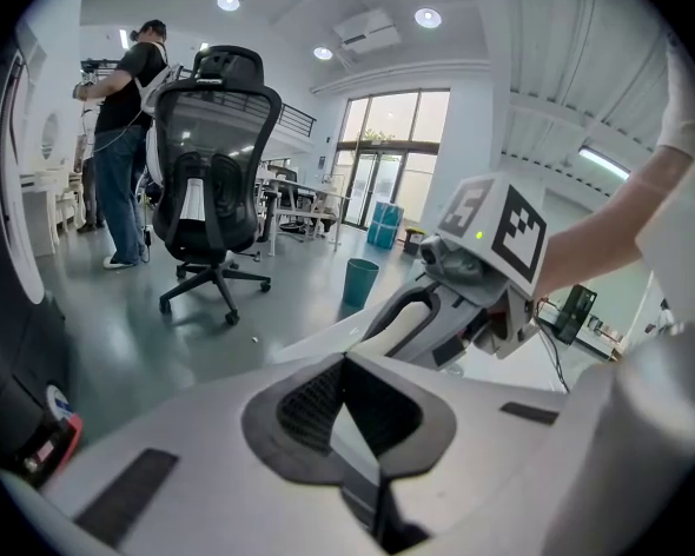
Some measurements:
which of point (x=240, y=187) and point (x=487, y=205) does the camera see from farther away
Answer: Point (x=240, y=187)
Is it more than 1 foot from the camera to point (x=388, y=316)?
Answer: No
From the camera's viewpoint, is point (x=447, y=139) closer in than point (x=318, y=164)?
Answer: Yes
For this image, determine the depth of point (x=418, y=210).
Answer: About 13.0 feet
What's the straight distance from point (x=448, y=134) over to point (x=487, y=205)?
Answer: About 13.8 feet
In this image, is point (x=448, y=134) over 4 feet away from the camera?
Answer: Yes
